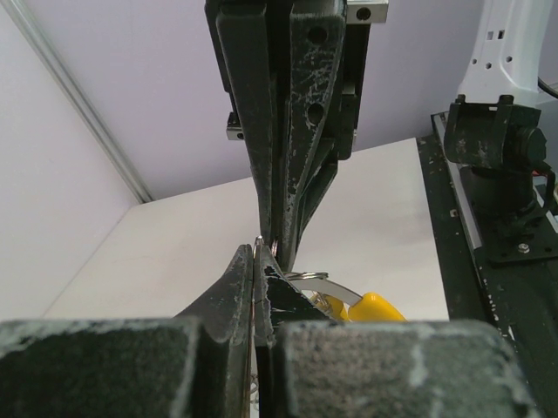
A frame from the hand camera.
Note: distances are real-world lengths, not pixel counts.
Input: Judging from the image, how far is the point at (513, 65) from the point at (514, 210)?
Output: Approx. 162 millimeters
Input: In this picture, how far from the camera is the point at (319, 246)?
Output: Approx. 561 millimeters
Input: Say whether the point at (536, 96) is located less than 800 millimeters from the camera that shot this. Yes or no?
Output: Yes
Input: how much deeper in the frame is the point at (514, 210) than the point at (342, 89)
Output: Approx. 261 millimeters
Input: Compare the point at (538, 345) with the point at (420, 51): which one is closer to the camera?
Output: The point at (538, 345)
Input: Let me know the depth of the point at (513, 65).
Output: Approx. 377 millimeters
